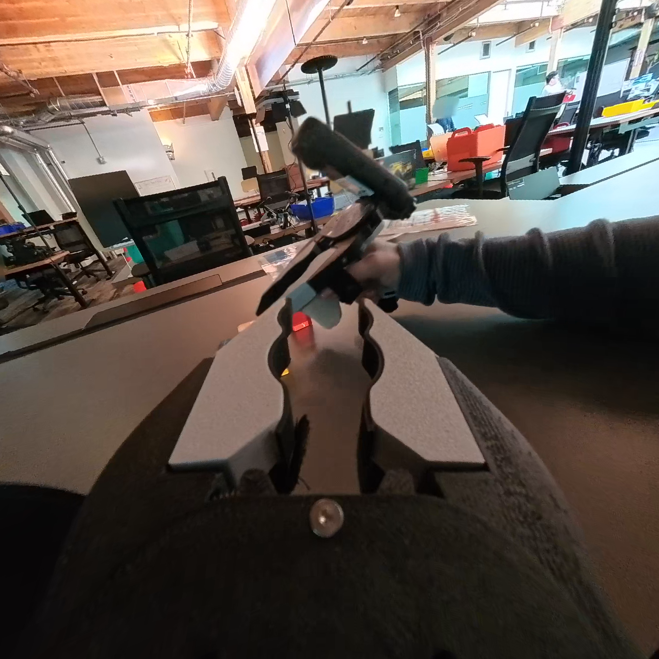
Q1. For the log: distance between point (149, 0) and point (636, 270)? In cm, please.
A1. About 633 cm.

Q2. For the log: distance between point (633, 430) and point (355, 2)? In cm, please.
A2. About 717 cm.

Q3. For the log: distance between point (184, 63) and point (114, 195)? In cm, please.
A3. About 546 cm.

Q4. How far is point (633, 430) from me, looking through this camera? In cm, please.
A4. About 16 cm.

Q5. depth of point (598, 370)
In cm, please.
A5. About 20 cm.

Q6. What depth would a depth sensor at the camera report for point (355, 2)? In cm, please.
A6. About 466 cm.

Q7. Could you estimate how far point (114, 195) is from the camera? In cm, please.
A7. About 155 cm.

Q8. Along the viewing direction, how far away is point (636, 270)? In cm, please.
A8. About 19 cm.

